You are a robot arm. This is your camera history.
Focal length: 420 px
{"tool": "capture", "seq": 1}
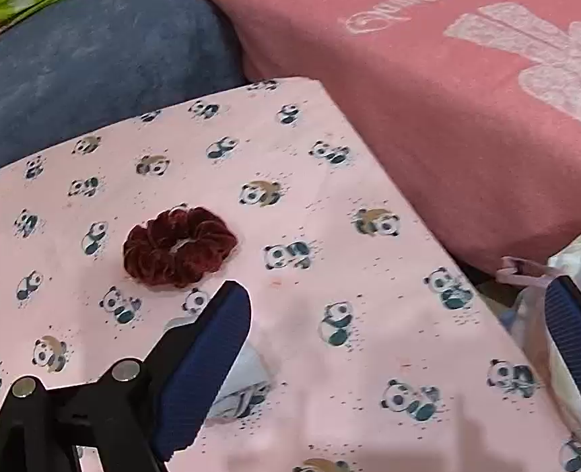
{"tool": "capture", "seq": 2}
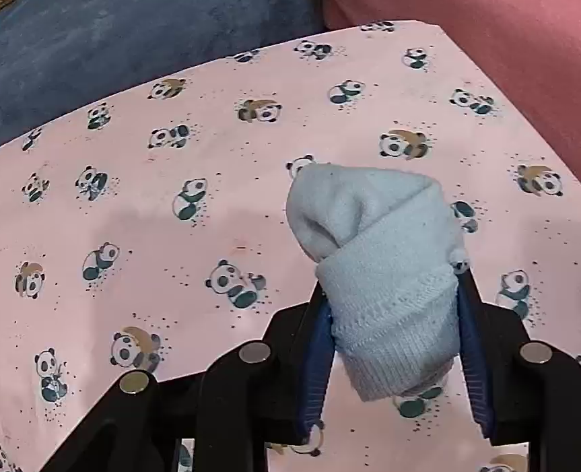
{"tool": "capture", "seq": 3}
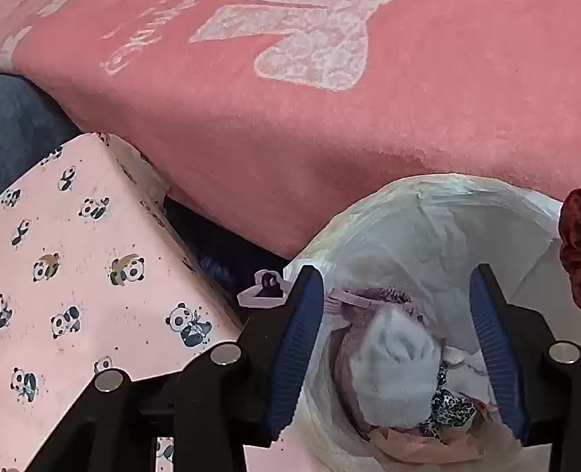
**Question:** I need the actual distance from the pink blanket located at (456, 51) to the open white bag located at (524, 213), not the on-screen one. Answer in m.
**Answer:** 0.168 metres

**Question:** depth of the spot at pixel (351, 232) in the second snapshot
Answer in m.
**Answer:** 0.102 metres

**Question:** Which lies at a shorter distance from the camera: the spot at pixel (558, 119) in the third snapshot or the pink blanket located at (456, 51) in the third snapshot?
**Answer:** the spot at pixel (558, 119) in the third snapshot

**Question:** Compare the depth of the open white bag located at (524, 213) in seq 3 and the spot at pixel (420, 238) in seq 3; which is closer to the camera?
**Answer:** the open white bag located at (524, 213) in seq 3

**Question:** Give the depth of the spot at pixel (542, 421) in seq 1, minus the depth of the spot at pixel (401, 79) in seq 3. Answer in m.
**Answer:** -0.107 metres

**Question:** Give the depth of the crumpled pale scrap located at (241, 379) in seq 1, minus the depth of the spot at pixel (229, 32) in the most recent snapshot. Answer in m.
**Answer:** -0.175 metres

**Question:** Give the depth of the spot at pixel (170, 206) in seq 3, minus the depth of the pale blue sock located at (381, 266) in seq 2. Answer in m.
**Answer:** 0.506 metres

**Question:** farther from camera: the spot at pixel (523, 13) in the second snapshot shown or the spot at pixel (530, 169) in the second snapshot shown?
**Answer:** the spot at pixel (523, 13) in the second snapshot shown

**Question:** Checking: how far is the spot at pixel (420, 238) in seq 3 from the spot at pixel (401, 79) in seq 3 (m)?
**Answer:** 0.135 metres

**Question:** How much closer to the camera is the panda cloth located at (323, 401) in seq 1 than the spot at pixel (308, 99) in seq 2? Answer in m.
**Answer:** 0.065 metres

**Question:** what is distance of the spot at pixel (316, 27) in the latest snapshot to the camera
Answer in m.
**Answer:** 0.380 metres

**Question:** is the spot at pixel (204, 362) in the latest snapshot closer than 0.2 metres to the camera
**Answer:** yes

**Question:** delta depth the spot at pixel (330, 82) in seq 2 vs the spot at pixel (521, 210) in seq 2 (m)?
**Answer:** 0.081 metres

